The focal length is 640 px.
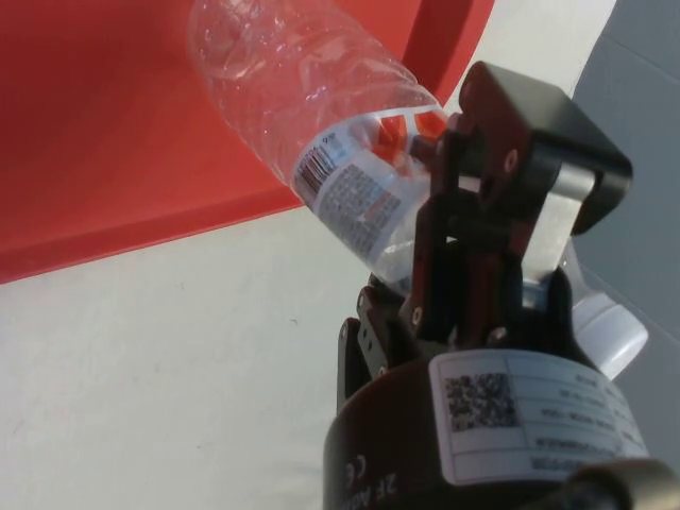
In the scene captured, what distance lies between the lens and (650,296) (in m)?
1.386

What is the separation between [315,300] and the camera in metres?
0.541

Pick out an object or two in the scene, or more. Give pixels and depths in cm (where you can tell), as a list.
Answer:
- labelled bottle (308, 96)
- tray (106, 128): 30.8 cm

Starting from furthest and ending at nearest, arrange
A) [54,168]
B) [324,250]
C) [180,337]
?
1. [324,250]
2. [180,337]
3. [54,168]

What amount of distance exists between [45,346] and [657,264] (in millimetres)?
1261

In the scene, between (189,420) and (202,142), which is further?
(189,420)

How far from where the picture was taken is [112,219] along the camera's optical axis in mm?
348

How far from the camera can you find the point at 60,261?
1.113 ft

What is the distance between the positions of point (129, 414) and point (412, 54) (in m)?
0.327

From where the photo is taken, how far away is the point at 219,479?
0.664 meters

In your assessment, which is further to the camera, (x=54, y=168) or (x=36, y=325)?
(x=36, y=325)

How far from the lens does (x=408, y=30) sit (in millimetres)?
388

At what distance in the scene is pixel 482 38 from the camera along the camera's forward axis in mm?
441

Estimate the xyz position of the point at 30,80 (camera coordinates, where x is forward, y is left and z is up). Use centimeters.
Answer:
(27.1, 12.9, 7.7)

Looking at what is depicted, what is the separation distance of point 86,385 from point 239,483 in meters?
0.322

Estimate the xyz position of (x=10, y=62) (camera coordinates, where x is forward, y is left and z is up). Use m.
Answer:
(0.261, 0.133, 0.082)

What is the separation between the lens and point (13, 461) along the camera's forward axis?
437 mm
